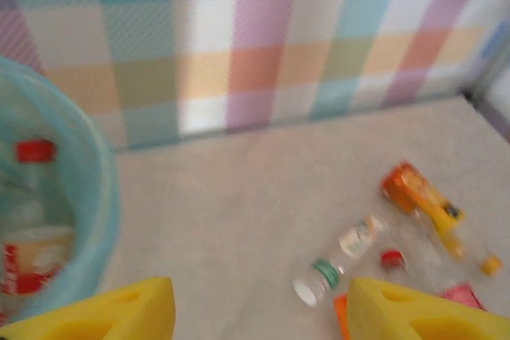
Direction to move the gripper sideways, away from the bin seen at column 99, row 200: right.
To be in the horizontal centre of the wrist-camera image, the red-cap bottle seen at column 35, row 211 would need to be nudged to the right.
